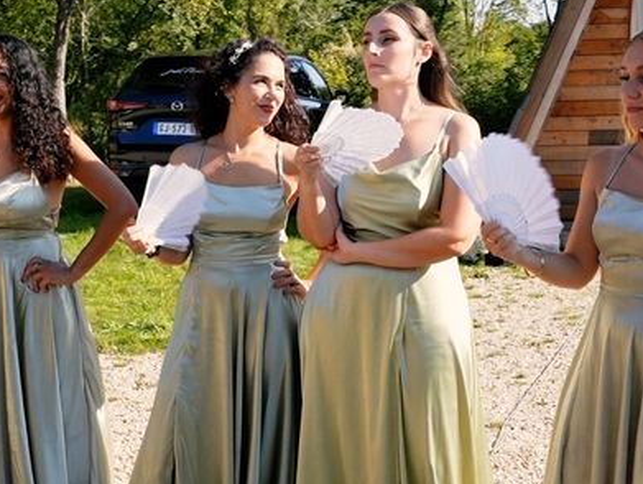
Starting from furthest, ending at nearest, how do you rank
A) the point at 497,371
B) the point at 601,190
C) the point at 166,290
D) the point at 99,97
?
the point at 99,97, the point at 166,290, the point at 497,371, the point at 601,190

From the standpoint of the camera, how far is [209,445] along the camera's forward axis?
3.30 meters

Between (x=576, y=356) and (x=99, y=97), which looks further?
(x=99, y=97)

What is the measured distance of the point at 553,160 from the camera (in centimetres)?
1106

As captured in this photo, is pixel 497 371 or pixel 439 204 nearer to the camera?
pixel 439 204

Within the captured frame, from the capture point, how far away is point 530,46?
99.8ft

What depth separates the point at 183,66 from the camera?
1249 cm

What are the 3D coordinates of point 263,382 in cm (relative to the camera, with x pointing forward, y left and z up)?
(328, 19, -46)

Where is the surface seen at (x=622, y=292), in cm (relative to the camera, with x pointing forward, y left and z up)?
(262, -77, -13)

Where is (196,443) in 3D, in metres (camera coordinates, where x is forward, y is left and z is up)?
(3.29, 0.41, -0.67)

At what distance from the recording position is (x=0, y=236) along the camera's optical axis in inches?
140

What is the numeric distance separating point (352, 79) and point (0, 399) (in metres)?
22.1

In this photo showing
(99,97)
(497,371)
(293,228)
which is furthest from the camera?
(99,97)

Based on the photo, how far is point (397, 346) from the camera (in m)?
3.01

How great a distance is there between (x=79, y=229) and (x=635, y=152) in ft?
30.6

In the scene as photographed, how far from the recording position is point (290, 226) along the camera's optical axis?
497 inches

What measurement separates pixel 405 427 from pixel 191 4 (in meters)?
16.1

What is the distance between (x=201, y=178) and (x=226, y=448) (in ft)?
2.91

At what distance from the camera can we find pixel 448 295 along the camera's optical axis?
3.08 meters

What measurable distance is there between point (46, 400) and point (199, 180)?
1.07 m

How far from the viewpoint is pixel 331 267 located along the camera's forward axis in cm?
310

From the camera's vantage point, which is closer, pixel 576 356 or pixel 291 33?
pixel 576 356

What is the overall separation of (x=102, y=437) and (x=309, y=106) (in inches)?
355
